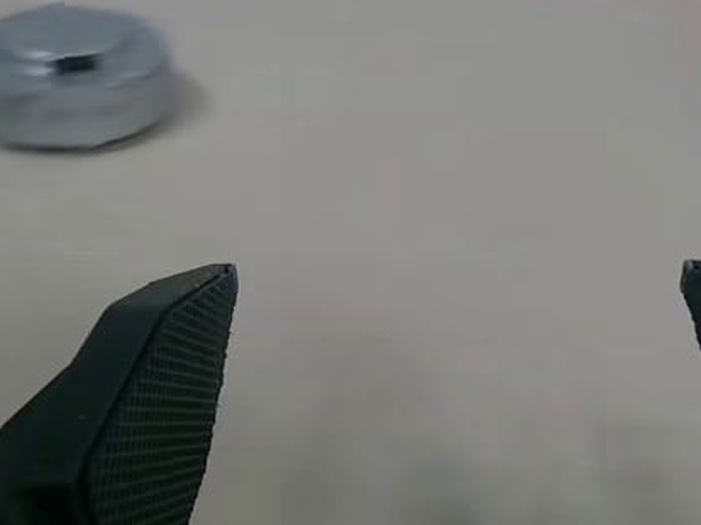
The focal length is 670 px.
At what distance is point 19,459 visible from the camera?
0.061 metres

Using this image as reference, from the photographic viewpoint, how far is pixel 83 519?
0.199 ft

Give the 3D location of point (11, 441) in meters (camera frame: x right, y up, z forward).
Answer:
(-0.031, -0.016, 0.064)

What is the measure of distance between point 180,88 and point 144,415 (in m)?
0.253

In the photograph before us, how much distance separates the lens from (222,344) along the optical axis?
0.100 meters

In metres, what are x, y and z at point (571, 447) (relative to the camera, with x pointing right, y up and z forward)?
(0.049, -0.041, 0.150)

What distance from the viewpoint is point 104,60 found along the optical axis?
25.2 centimetres

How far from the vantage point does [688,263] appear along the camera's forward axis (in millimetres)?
100

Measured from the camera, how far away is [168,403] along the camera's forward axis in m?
0.077

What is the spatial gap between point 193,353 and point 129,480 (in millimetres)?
22

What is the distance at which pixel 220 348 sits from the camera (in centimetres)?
9.9

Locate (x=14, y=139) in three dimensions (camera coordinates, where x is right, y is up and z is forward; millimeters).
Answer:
(-126, 46, 253)

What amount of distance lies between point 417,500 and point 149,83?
191 mm

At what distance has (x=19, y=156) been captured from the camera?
25.3 cm

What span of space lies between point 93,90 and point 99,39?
26 mm

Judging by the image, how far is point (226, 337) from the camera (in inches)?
4.02
